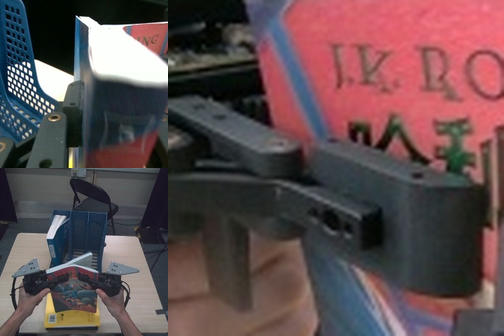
**Question:** What's the 3D distance pixel 227,134 to pixel 431,178? Reply in plain English.
**Answer:** Just about 5.5 cm.

**Question:** Distance from camera to pixel 305,212: does it exceed 20 cm? (Y/N)
**Answer:** N

**Question:** For pixel 227,134 and pixel 431,178, how much farther from the camera is the first? Reply in plain English.
**Answer:** by 3.7 cm

**Question:** What's the as-the-crow-flies distance from pixel 359,279 to pixel 396,69? Reply in plain English.
**Answer:** I get 5.6 cm.

**Question:** Does the camera see pixel 359,279 from a shorter distance than pixel 396,69? (Y/N)
**Answer:** N

**Question:** Estimate depth: pixel 267,137. Reply in plain English.
**Answer:** 16.7 cm, roughly.

**Question:** what depth is pixel 417,45 at
Reply in plain English.
**Answer:** It's roughly 14.2 cm from the lens.

**Question:** In the actual world, pixel 305,212 is how far from pixel 267,137? Reply in plain English.
**Answer:** I get 2.2 cm.

